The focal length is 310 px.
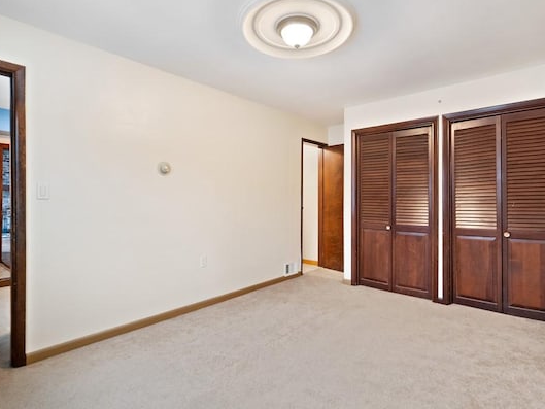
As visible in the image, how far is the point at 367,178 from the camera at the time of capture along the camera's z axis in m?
3.96

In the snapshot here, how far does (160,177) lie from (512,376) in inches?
121

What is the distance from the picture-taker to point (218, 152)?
3.47 m

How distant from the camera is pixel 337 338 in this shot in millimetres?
2526

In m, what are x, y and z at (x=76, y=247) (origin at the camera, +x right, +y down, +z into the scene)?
(-1.50, 0.33, 2.45)

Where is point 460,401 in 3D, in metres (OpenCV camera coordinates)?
(1.04, 1.09, 1.72)

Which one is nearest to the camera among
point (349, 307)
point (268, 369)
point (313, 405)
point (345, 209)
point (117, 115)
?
point (313, 405)

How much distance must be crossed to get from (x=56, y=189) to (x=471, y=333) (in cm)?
349

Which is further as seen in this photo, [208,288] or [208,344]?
[208,288]

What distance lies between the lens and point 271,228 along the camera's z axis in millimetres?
4124

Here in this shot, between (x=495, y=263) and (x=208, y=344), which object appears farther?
(x=495, y=263)

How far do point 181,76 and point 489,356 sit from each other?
11.5 feet

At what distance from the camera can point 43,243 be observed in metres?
2.29

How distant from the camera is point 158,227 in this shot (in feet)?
9.69

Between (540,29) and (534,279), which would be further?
(534,279)

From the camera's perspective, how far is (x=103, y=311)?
260cm

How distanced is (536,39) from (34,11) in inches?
141

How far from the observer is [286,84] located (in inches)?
129

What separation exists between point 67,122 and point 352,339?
278 cm

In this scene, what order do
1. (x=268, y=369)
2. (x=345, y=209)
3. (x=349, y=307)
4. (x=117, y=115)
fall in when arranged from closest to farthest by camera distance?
(x=268, y=369)
(x=117, y=115)
(x=349, y=307)
(x=345, y=209)

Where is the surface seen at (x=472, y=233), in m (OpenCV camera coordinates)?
(2.08, 0.30, 3.20)

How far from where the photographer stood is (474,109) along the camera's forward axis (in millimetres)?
3145

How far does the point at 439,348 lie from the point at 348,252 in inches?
74.3
